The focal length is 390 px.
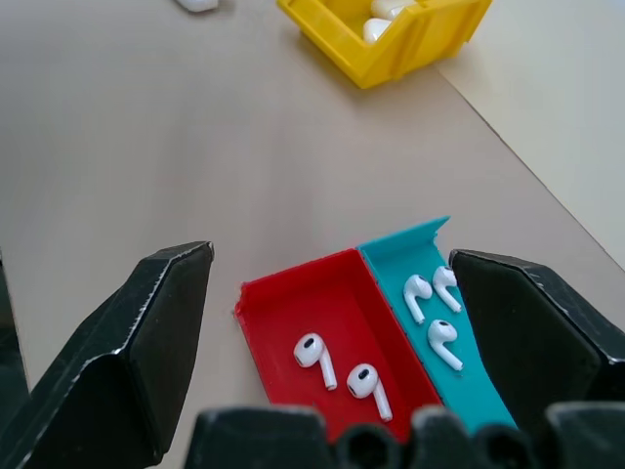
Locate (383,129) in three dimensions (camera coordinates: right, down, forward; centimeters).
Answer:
(6.2, -8.5, 31.5)

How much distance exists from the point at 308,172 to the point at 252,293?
108 mm

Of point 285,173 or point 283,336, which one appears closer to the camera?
point 283,336

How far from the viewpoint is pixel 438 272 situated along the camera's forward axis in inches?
9.79

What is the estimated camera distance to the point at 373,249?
231mm

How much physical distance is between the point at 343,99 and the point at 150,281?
288 mm

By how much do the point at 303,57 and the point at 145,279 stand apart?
1.046 feet

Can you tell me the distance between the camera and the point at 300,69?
1.087 feet

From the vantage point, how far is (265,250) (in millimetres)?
238

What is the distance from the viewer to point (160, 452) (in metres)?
0.07

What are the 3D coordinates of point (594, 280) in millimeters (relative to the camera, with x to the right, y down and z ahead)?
(210, 35, 279)

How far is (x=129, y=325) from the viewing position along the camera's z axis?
6.0cm

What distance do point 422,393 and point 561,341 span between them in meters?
0.15

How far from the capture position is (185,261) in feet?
0.26

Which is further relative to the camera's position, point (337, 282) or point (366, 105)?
point (366, 105)

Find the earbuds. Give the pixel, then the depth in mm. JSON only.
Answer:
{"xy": [325, 364], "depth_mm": 207}

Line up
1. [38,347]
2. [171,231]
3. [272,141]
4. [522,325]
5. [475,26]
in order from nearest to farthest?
[522,325]
[38,347]
[171,231]
[272,141]
[475,26]

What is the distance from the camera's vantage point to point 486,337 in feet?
0.28
